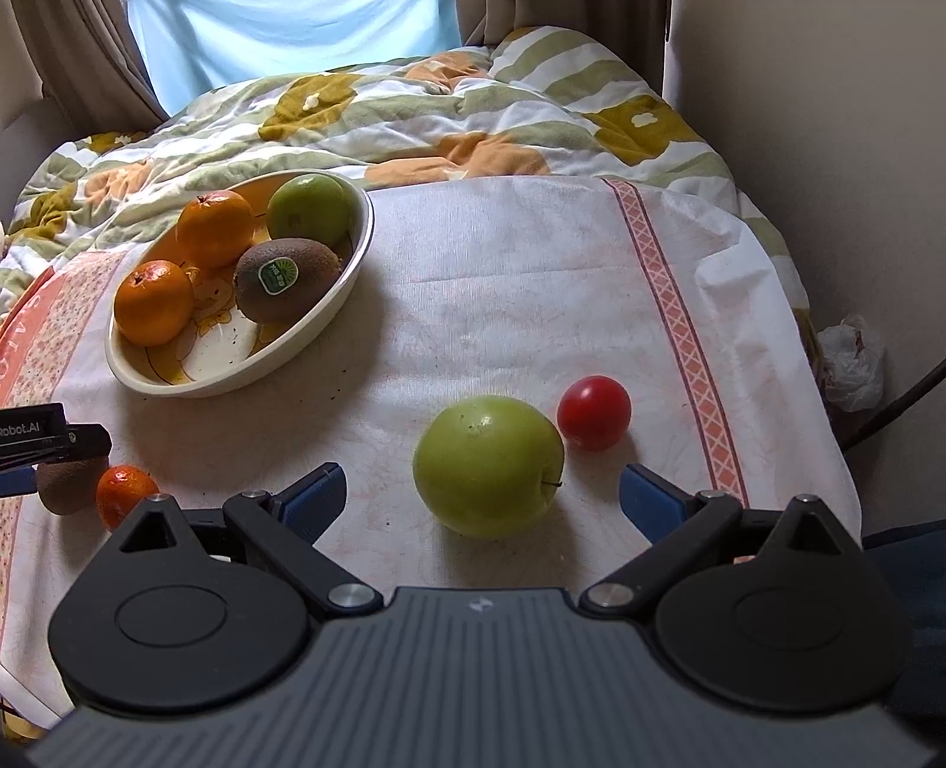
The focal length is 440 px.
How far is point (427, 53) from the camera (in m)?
1.18
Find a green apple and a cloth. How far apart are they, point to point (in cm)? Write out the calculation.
Green apple: pixel (491, 459), depth: about 14.3 cm
Cloth: pixel (520, 286), depth: about 25.0 cm
Gap in the image plane: about 7.8 cm
Depth gap = 25.0 - 14.3 = 10.7 cm
Distance = sqrt(gap in the image plane^2 + depth gap^2) = sqrt(7.8^2 + 10.7^2) = 13.2 cm
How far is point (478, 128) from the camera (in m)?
0.70
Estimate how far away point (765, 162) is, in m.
0.72
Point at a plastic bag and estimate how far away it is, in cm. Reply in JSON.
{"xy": [852, 348], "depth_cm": 49.9}
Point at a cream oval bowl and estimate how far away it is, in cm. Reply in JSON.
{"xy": [222, 353], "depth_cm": 23.0}
